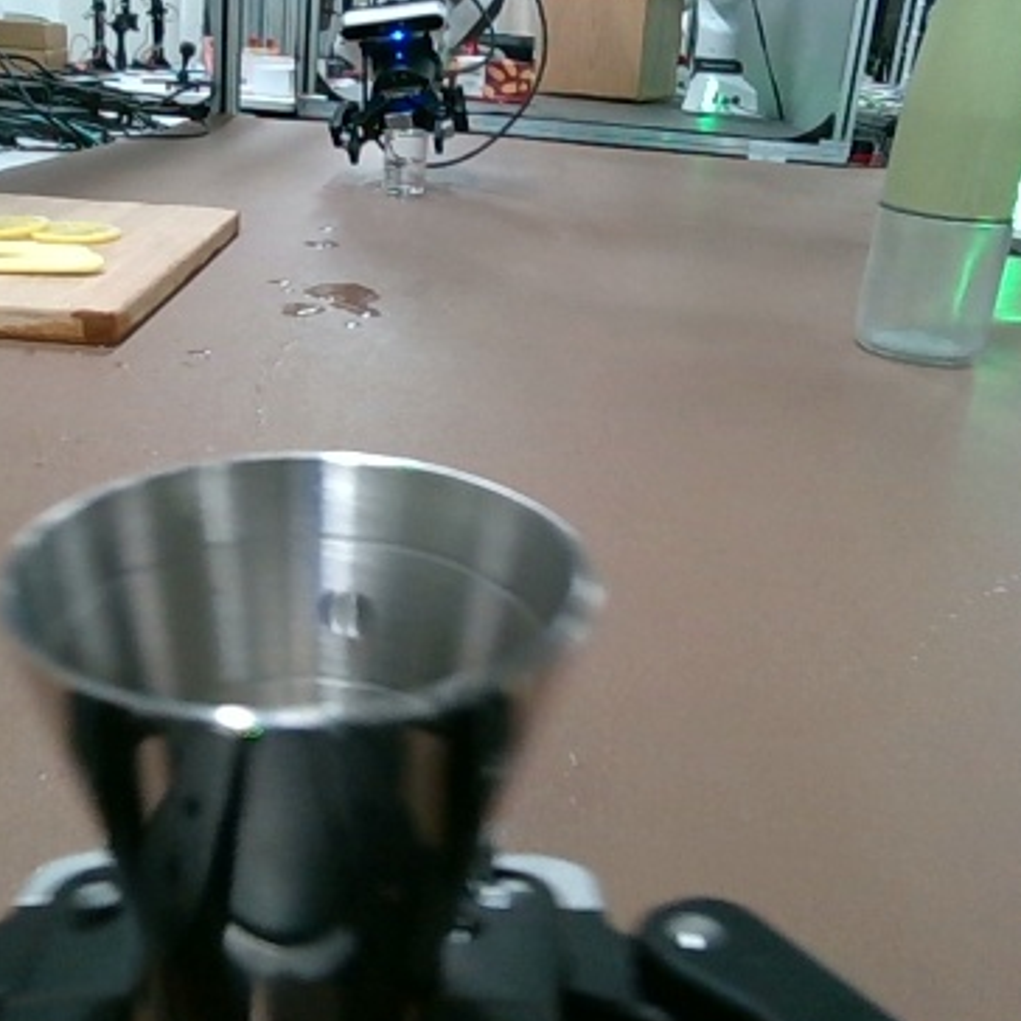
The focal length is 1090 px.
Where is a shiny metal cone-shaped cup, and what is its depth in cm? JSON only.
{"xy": [293, 652], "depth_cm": 11.2}
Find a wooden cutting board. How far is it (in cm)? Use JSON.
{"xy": [169, 242], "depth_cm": 69.7}
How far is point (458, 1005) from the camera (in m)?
0.091
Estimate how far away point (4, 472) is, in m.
0.384
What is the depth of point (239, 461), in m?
0.108
